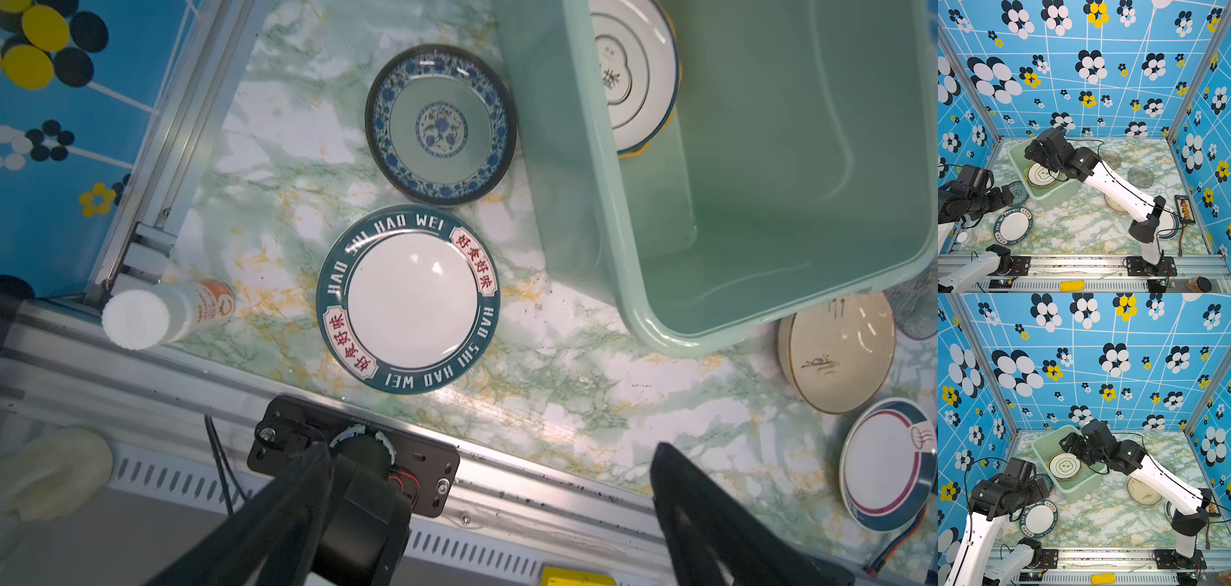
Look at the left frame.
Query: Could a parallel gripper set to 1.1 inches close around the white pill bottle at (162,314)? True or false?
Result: False.
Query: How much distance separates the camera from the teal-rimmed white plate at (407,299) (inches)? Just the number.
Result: 13.8
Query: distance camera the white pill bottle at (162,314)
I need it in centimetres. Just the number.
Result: 23.9
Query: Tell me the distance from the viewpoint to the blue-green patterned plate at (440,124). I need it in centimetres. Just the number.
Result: 34.7
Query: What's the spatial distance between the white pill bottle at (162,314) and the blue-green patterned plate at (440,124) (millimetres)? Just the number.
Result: 280
